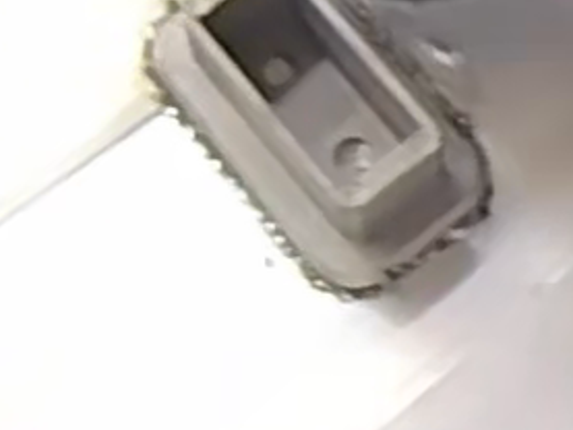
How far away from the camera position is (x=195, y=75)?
412 mm

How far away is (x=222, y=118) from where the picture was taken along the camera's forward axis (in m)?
0.41

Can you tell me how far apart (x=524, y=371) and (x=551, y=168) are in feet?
0.20

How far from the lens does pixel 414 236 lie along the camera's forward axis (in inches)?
15.50

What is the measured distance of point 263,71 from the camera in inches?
16.53

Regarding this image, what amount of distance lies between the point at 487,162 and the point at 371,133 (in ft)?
0.11

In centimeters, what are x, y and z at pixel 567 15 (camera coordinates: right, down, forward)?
(8.4, -6.0, 42.0)

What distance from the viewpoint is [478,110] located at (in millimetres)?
410

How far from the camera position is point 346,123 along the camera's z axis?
1.339 feet

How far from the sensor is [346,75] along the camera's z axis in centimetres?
41.1

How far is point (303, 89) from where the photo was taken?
0.41m

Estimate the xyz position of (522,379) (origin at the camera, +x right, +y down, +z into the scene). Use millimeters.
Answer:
(61, 43, 371)

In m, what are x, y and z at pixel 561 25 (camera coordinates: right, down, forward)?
(0.082, -0.056, 0.420)

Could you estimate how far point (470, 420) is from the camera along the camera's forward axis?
1.206 ft
